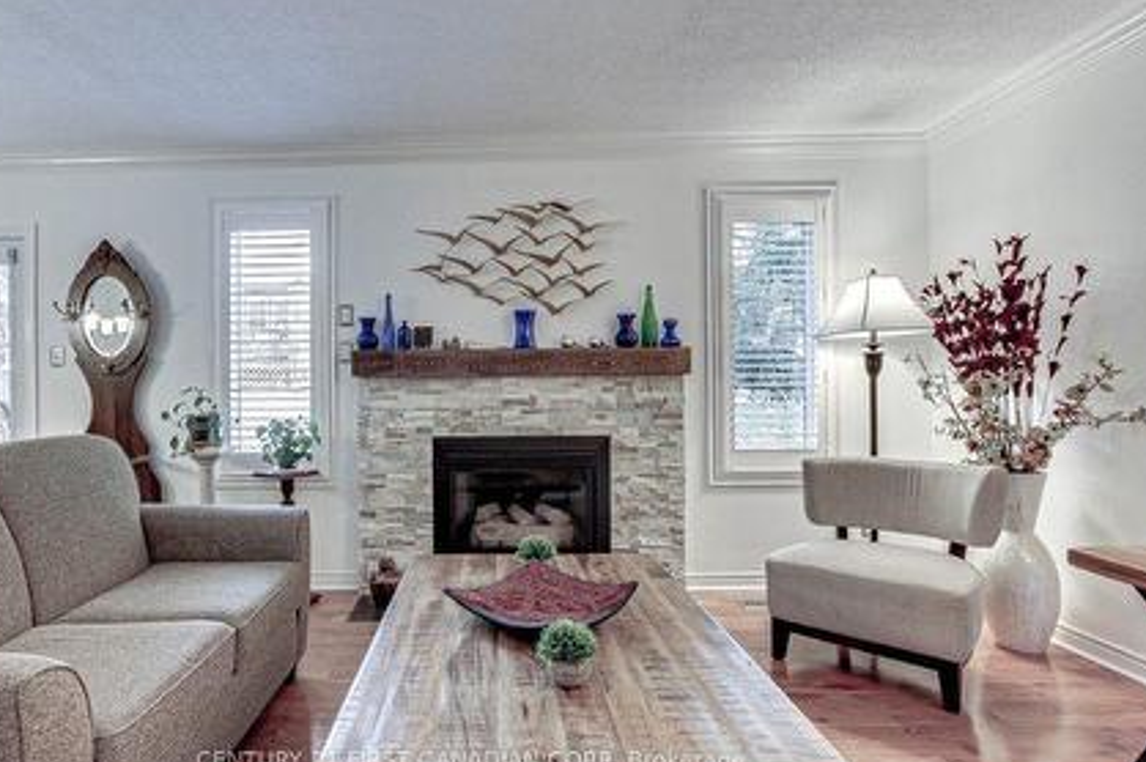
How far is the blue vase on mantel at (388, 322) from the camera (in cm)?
405.9
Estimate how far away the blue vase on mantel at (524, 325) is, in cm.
405.5
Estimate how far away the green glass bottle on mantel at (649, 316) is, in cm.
402.5
